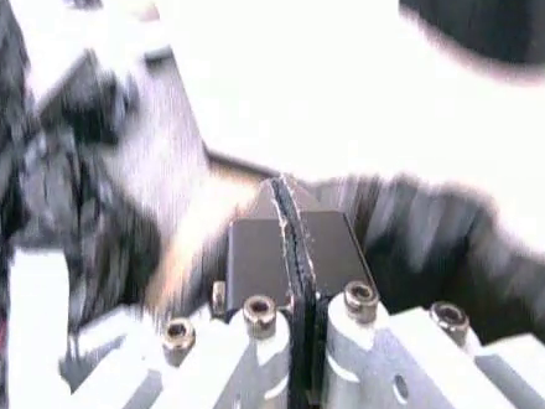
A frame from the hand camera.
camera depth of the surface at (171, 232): 85 centimetres
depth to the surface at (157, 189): 92 centimetres
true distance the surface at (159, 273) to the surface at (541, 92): 65 centimetres
